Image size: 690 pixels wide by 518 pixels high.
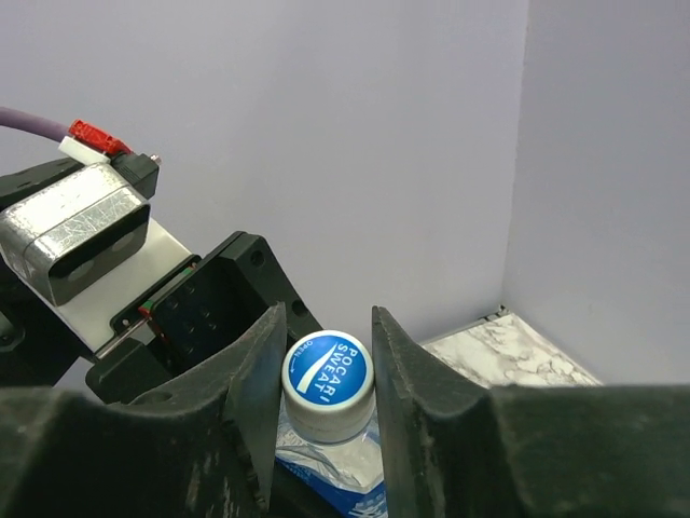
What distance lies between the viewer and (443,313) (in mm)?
926

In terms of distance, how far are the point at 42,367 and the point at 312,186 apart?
475mm

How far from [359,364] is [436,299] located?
31.02 inches

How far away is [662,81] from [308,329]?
596mm

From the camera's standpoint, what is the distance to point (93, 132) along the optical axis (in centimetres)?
16.2

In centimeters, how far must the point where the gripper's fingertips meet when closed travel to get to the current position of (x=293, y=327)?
6.0

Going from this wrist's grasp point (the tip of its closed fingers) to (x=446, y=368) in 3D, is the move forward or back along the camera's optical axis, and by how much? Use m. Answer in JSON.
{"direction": "back", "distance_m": 0.058}

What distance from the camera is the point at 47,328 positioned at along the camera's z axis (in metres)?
0.245

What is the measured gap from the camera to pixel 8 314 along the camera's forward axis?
0.231 metres

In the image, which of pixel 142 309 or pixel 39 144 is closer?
pixel 142 309

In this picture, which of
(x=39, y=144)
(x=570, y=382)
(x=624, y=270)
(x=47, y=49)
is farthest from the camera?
(x=570, y=382)

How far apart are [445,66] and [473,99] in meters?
0.083

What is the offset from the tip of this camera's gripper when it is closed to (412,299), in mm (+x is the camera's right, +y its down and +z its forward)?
(137, 57, 720)

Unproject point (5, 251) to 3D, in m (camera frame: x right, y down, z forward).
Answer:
(-0.111, -0.003, 0.135)

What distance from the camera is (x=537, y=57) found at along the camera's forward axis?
2.285 ft

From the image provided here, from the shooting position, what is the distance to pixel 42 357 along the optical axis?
0.247 m

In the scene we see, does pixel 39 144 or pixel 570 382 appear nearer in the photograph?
pixel 39 144

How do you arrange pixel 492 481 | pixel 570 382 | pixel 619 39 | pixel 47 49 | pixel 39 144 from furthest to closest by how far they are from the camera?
pixel 570 382
pixel 619 39
pixel 39 144
pixel 47 49
pixel 492 481

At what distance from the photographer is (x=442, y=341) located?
0.888m

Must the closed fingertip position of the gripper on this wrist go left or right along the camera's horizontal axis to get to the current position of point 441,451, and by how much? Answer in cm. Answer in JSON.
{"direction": "right", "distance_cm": 1.6}

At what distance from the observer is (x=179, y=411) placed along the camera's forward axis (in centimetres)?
6.4

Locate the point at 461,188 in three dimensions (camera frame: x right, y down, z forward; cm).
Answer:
(21.2, -13.8, 78.9)

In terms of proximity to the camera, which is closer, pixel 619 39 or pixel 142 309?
pixel 142 309

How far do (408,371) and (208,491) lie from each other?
43 millimetres

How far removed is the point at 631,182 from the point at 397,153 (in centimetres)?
35.1

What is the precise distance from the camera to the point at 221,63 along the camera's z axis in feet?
1.776

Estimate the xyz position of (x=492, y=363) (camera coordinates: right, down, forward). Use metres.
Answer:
(0.282, 0.198, 0.826)
